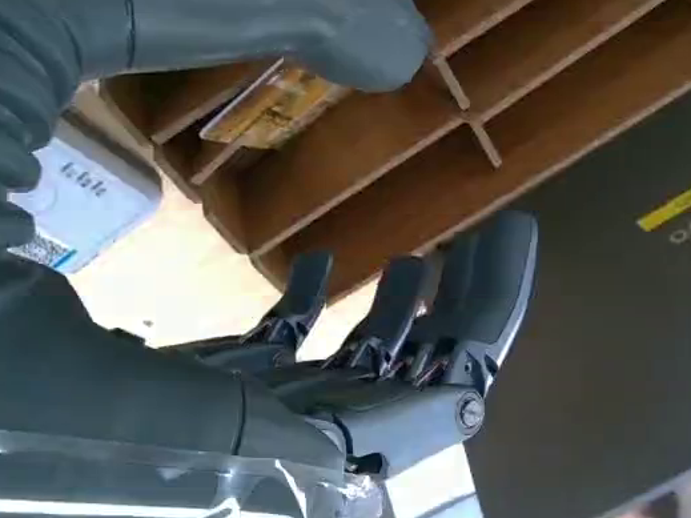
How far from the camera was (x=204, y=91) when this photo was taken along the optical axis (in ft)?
0.690

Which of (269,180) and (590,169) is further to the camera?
(590,169)

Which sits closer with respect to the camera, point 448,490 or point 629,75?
point 629,75

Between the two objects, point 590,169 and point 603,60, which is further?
point 590,169

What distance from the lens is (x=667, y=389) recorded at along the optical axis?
0.790 feet

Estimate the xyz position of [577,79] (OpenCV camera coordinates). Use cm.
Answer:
(9.6, -7.5, 22.8)

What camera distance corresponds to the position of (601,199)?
36.1 cm

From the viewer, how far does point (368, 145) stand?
0.229 meters

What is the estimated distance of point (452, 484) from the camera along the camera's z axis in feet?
9.238

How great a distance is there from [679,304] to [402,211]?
15.1cm

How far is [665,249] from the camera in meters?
0.298

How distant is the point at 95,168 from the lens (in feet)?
0.978

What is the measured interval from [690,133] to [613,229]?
9.3 cm

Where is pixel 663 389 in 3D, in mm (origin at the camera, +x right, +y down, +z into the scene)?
(143, 59, 242)

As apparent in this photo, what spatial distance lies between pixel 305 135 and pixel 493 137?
81 mm

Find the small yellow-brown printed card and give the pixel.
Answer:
[273,105]

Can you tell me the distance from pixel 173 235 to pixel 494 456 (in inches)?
9.08

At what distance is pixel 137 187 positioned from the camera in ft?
1.032
